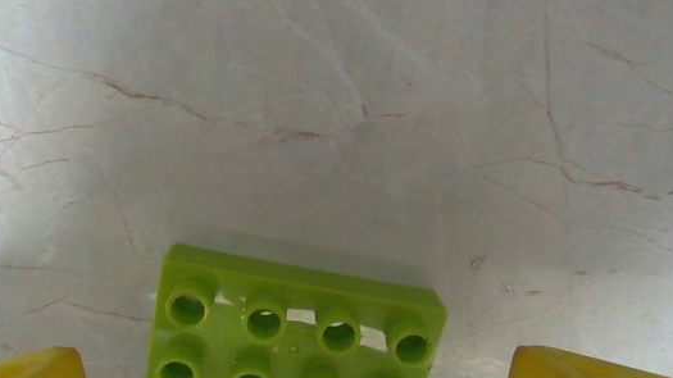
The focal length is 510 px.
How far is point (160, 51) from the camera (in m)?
0.104
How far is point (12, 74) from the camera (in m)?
0.104
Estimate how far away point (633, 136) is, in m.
0.109
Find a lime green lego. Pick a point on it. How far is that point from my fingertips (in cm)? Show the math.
Where the fingertips would meet: pixel (295, 375), depth ≈ 9.3 cm
Lime green lego: pixel (251, 331), depth ≈ 10.5 cm
Ahead = object depth - fingertip depth = 10.5 - 9.3 = 1.2 cm
Right of the fingertips ≈ -0.9 cm
Down from the fingertips ≈ -0.5 cm
Total distance = √(ahead² + right² + down²) = √(1.2² + (-0.9)² + (-0.5)²) = 1.6 cm
